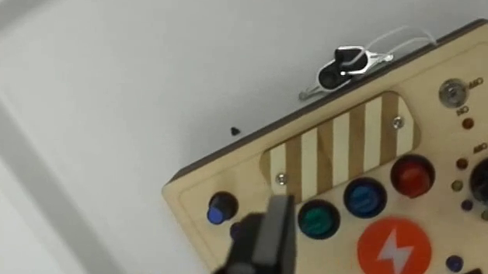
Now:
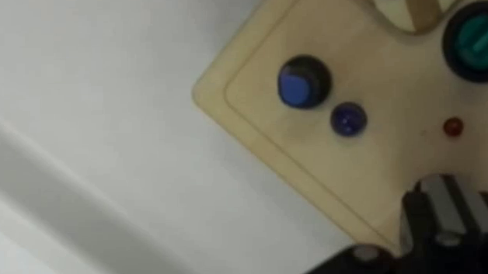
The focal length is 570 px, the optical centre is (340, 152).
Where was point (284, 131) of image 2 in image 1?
[204, 225]
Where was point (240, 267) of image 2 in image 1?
out of view
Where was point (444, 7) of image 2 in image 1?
[303, 198]
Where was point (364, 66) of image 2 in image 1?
[257, 209]
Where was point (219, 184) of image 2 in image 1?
[158, 226]
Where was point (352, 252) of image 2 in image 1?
on the gripper
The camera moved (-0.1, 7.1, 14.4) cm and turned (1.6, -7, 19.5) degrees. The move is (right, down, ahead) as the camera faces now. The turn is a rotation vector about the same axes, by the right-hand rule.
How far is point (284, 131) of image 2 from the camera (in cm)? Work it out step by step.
Same point in image 1: (204, 225)
Lens distortion: small
Corrected for the turn = (204, 225) rotated by (-1.6, 7, -19.5) degrees = (308, 269)
Parallax in y = 269 − 131 = 138 px
Pixels from centre = 269 − 152 = 117 px
Depth = (focal length × move down − pixels from centre × move ahead) ÷ parallax = (570 × 7.1 − 117 × 14.4) ÷ 138 = (4047 − 1684.8) ÷ 138 = 2362.2 ÷ 138 = 17.1 cm
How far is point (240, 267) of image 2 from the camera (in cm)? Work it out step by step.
Same point in image 1: out of view, so can't triangulate
Depth ≈ 22.1 cm
